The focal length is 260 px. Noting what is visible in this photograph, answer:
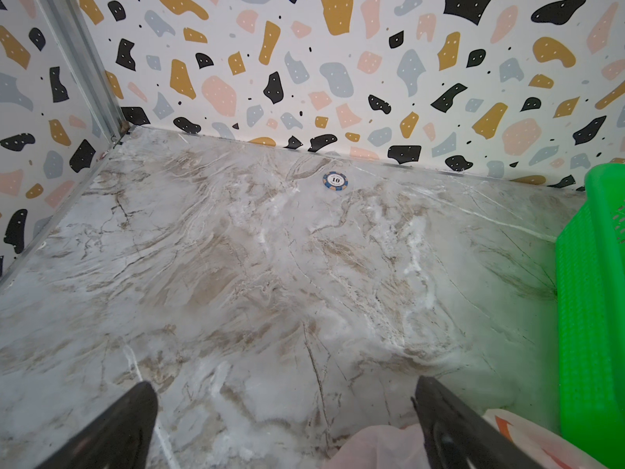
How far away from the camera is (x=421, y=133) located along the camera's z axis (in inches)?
18.67

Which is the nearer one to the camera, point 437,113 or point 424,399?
point 424,399

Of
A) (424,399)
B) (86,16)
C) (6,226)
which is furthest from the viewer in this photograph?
(86,16)

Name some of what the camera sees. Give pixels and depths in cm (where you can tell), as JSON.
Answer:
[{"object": "green mesh basket", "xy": [606, 284]}, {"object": "poker chip", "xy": [335, 181], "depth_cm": 42.7}]

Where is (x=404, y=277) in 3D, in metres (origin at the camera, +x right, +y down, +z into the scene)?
(0.113, 0.052, 0.338)

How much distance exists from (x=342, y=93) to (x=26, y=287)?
0.475 m

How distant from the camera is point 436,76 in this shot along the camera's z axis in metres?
0.412

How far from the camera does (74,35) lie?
35.0 centimetres

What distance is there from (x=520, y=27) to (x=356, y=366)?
44.0 cm

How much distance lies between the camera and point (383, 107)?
0.445 m

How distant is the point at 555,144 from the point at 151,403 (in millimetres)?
631

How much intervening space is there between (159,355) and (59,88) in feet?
1.316

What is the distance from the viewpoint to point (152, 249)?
1.002 feet

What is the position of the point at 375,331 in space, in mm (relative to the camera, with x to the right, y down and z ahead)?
(67, 99, 290)

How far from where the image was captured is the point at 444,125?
1.526 ft

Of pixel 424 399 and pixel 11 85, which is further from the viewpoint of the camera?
pixel 11 85

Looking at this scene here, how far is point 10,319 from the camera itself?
0.233 m

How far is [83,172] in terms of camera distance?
0.414 meters
